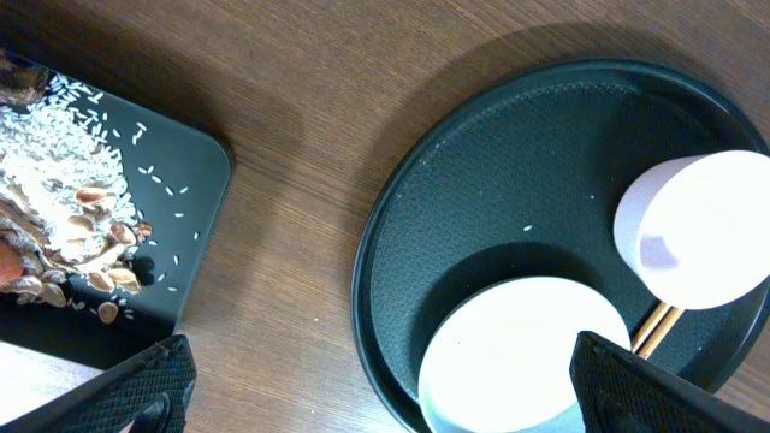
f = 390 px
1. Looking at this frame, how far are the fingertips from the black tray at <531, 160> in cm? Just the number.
25.2
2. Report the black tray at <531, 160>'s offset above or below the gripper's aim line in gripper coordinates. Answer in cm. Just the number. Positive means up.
-2.2
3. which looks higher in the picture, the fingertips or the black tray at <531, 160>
the black tray at <531, 160>
